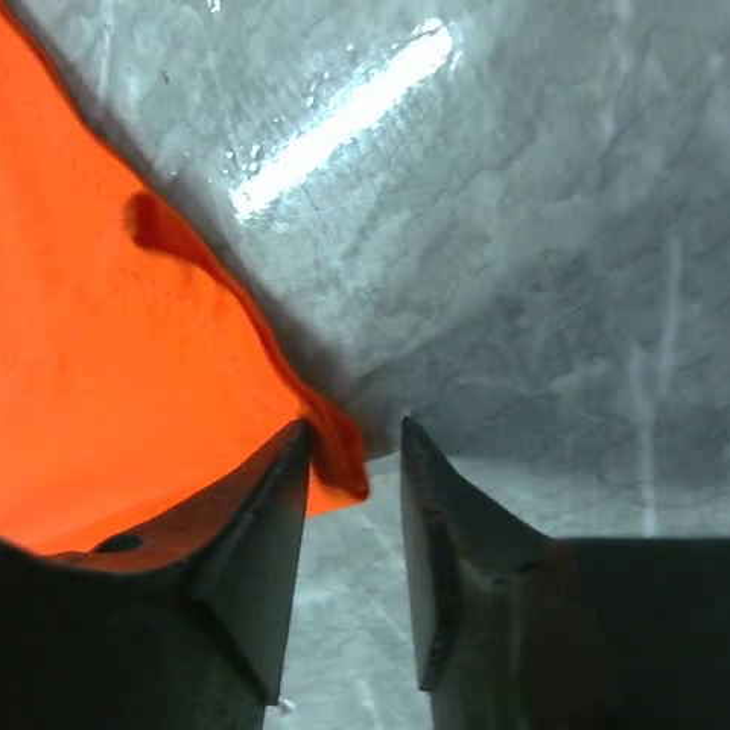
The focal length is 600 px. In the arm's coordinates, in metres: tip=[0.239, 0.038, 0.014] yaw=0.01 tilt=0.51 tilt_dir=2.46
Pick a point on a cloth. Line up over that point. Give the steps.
Cloth: pixel (79, 371)
Where the gripper would land: (356, 430)
Offset right in the image ≈ -0.094 m
Offset up in the image ≈ -0.004 m
Image right, in the arm's axes = (cos(yaw), sin(yaw)) = (cos(0.01), sin(0.01)) = (1.000, 0.010)
Image up, in the arm's axes = (-sin(yaw), cos(yaw)) = (-0.010, 1.000)
Move = offset right × image right + offset up × image up = -0.094 × (1.000, 0.010) + (-0.004) × (-0.010, 1.000) = (-0.094, -0.005) m
Target = tip + move = (0.239, 0.038) + (-0.094, -0.005) = (0.145, 0.033) m
Length of the move = √((-0.094)² + (-0.005)²) = 0.094 m
Lined up before the move (within 0.02 m)? 0.094 ≥ 0.02, so no
